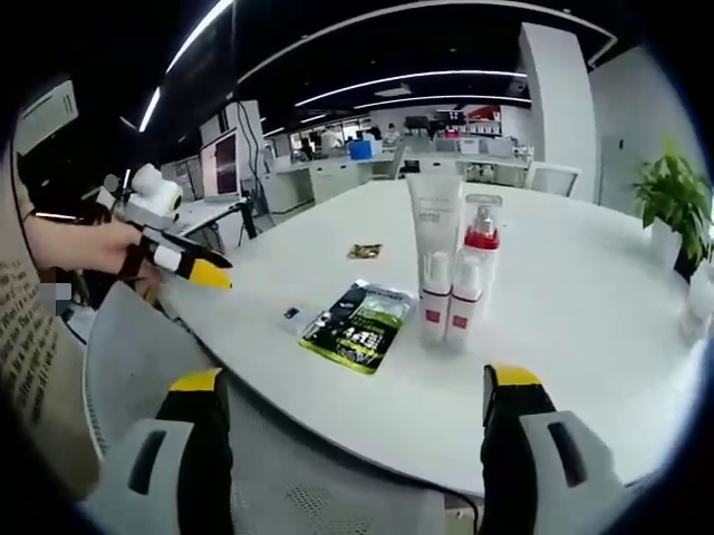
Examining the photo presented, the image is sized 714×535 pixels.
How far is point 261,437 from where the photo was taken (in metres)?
0.206

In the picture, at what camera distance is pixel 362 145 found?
9.314ft

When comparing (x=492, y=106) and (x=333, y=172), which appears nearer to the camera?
(x=333, y=172)

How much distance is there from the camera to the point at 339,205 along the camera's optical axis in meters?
0.900

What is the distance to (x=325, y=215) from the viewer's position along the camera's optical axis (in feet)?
2.630

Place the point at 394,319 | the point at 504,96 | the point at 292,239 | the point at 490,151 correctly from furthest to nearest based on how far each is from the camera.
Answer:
the point at 504,96
the point at 490,151
the point at 292,239
the point at 394,319

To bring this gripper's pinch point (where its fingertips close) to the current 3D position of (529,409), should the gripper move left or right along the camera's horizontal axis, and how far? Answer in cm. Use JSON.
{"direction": "right", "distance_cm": 5.4}

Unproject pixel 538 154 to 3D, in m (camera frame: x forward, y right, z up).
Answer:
(3.587, 4.120, 2.541)

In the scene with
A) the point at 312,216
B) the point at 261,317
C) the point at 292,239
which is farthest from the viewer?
the point at 312,216

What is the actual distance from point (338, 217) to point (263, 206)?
3.556m

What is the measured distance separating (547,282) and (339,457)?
413 mm

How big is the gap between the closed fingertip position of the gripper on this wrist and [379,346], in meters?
0.156

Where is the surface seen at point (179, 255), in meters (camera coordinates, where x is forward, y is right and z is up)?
(0.205, -0.193, 0.013)

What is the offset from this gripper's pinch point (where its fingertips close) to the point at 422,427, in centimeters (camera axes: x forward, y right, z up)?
(5.0, 5.3, -9.6)

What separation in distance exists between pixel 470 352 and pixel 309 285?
295 millimetres

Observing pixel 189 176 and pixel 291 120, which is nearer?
pixel 189 176

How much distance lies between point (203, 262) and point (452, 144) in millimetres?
4283

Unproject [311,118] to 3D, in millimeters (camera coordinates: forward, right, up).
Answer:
(4704, -1014, 3536)

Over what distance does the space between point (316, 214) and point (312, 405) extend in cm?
71.8

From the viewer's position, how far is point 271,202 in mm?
3726

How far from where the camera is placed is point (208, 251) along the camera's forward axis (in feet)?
1.073

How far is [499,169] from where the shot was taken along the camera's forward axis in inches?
139.69

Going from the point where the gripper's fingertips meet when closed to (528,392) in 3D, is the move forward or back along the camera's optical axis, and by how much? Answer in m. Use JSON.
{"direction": "back", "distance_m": 0.063}

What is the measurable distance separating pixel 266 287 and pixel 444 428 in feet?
1.301

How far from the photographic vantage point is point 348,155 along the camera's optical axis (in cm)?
349.5

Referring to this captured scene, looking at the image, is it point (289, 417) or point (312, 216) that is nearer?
point (289, 417)

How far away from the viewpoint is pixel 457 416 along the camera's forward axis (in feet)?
0.585
